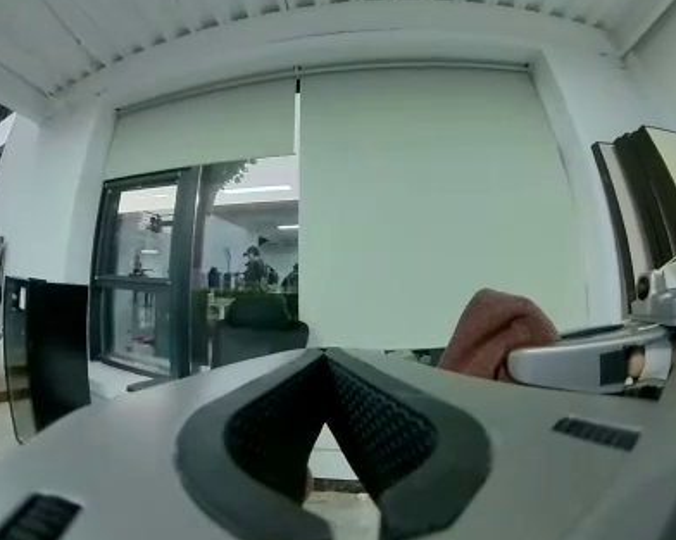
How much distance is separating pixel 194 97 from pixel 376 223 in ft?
5.801

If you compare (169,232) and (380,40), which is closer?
(380,40)

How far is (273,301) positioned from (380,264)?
61.4 cm

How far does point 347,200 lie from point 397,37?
1.163m

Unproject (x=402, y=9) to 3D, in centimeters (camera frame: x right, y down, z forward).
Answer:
(47.6, -172.0, 119.4)

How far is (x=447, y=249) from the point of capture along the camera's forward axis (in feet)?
4.599

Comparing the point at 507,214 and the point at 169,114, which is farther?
the point at 169,114

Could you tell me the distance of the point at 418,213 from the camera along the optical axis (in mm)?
1423

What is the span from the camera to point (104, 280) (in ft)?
5.483

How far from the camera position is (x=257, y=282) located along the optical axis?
5.120 feet

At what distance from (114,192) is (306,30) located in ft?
6.694

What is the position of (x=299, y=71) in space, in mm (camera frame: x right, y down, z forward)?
(-268, -1411, 1504)

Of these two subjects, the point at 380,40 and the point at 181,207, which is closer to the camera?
the point at 380,40

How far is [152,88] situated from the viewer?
149.8 centimetres

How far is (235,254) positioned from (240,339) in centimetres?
54.3

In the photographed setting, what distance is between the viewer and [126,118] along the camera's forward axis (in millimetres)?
1653

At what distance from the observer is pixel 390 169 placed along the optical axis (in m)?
1.447

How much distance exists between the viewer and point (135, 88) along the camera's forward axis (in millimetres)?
1450

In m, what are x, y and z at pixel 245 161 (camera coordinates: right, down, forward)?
(-0.620, -0.717, 1.563)

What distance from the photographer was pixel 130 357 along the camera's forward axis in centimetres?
178.5

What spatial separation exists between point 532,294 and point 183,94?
286.4 cm
